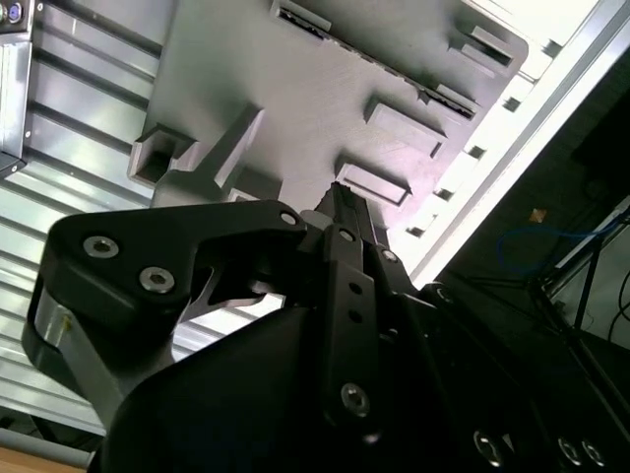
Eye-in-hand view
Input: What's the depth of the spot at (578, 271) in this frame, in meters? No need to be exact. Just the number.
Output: 1.17
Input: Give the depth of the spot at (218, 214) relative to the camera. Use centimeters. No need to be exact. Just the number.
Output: 10
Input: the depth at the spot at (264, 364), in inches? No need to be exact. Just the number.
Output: 3
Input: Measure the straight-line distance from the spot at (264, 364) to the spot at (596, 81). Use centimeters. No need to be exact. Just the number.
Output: 30
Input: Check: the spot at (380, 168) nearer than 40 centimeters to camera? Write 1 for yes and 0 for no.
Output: 1
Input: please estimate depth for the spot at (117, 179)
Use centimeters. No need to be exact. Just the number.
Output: 32
